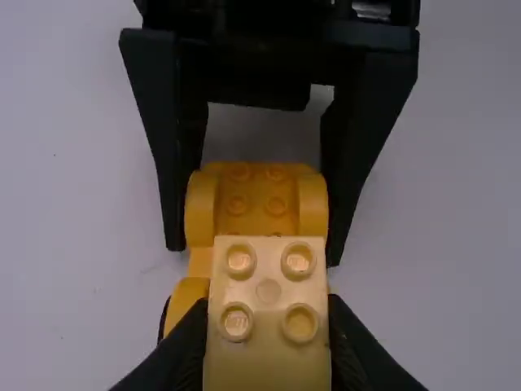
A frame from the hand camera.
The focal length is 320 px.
> The pale block at 268,285: lateral and vertical shift needed to align the TCP (millimeters)?
Jog 0 millimetres to the left and 14 millimetres up.
> At what distance from the camera does the pale block at 268,285 appear (millimeters)?
About 86 millimetres from the camera.
